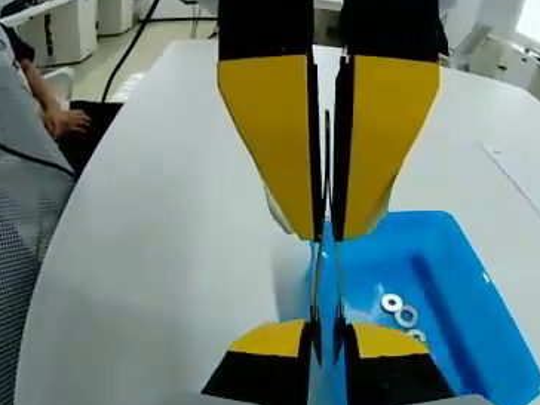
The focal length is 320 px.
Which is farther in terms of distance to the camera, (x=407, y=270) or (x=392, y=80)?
(x=407, y=270)

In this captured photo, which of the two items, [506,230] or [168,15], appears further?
[168,15]

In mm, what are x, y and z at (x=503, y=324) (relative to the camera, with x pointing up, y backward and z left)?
(-86, -154, -148)

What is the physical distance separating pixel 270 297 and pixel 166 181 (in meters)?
0.165

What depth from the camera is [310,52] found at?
0.065 metres

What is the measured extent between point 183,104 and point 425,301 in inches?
15.90

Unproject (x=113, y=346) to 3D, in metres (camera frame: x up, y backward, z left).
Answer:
(-0.101, -0.186, 0.115)

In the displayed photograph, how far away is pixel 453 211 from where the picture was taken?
1.011 feet

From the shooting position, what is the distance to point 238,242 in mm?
265

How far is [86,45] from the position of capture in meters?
2.678

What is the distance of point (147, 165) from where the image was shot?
0.332 metres

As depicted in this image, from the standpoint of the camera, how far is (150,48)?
2.939m

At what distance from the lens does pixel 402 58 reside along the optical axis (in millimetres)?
61

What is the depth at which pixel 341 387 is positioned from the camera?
0.175m

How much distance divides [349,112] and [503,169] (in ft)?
1.504

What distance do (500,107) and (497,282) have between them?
1.931 ft

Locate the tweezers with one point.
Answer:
(316, 282)

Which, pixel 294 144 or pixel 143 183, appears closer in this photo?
pixel 294 144
